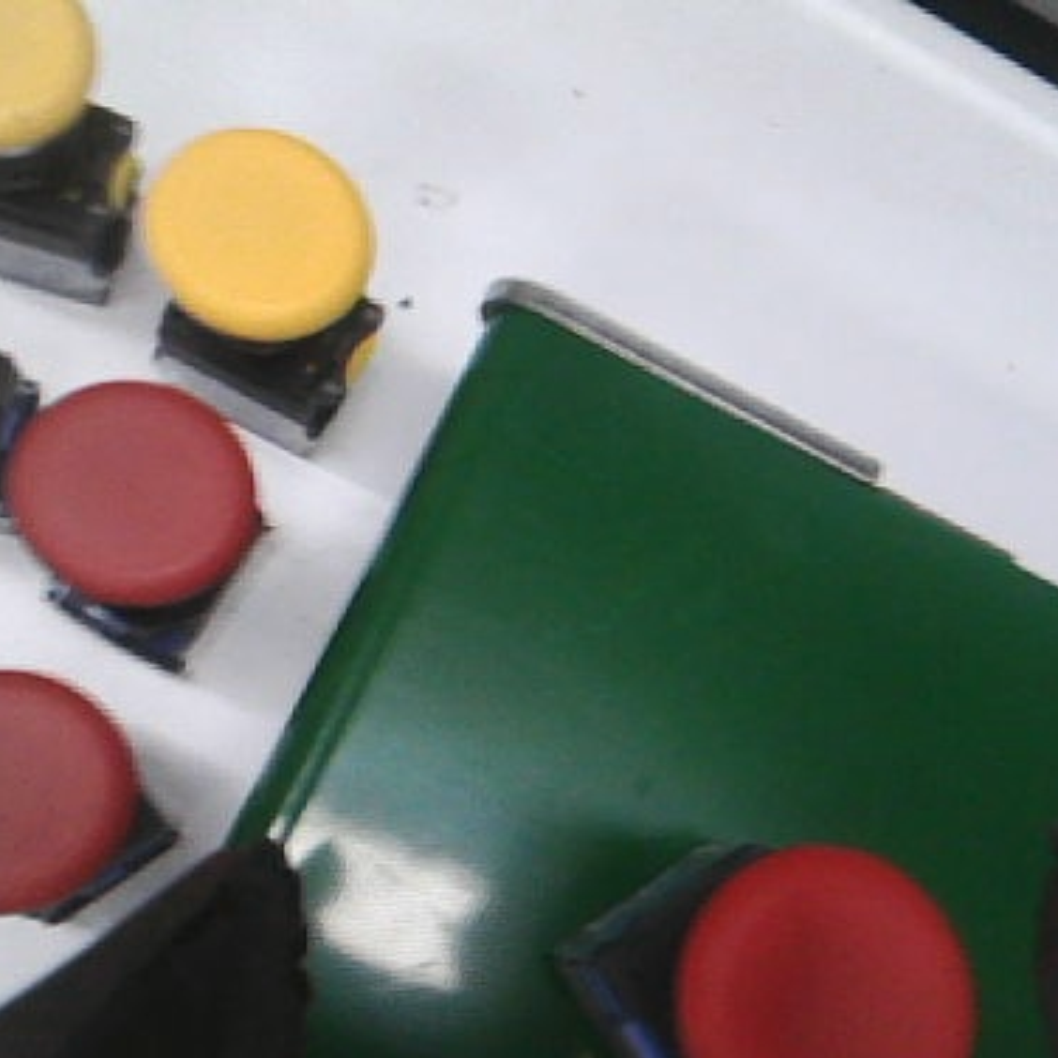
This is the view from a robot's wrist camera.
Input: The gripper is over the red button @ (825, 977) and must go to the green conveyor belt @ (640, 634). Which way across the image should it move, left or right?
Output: left
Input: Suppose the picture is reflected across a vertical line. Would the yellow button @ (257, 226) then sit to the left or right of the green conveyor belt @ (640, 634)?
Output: right
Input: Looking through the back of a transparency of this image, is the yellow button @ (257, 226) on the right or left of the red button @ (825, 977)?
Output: right
